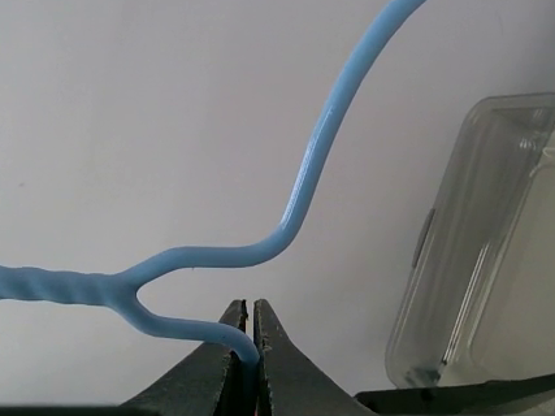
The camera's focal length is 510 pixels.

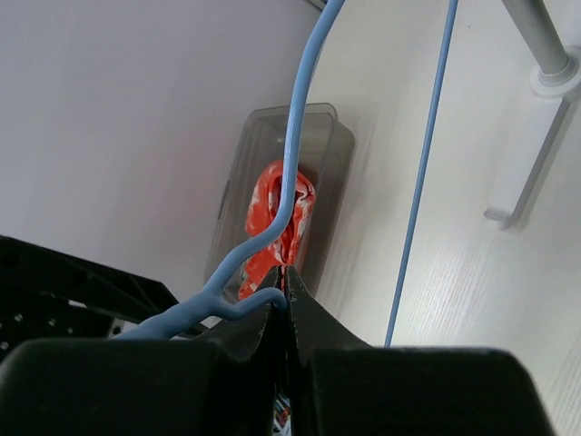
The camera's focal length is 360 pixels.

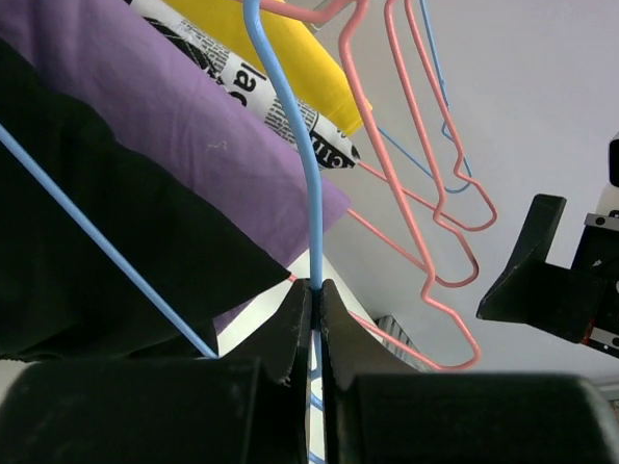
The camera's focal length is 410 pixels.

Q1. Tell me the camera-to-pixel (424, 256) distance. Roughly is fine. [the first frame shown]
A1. 76 centimetres

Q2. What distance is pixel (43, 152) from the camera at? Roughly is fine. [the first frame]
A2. 62 centimetres

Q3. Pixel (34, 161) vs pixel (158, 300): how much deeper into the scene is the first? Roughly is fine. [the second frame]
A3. 39 centimetres

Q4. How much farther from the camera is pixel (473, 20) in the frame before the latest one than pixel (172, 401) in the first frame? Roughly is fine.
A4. 44 centimetres

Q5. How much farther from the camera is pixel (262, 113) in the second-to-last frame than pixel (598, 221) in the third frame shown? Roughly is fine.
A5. 48 centimetres

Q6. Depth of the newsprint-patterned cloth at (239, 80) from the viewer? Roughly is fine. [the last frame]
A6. 30 centimetres

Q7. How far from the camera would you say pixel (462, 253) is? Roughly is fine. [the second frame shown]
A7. 46 centimetres

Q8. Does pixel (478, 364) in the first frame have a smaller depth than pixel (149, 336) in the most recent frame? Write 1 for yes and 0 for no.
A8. 0

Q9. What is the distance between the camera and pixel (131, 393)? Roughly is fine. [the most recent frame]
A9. 3 centimetres

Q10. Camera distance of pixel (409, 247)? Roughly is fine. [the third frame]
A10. 78 centimetres

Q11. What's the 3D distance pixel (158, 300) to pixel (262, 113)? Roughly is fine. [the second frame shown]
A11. 62 centimetres

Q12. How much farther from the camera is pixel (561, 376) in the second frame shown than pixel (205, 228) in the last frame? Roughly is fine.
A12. 15 centimetres

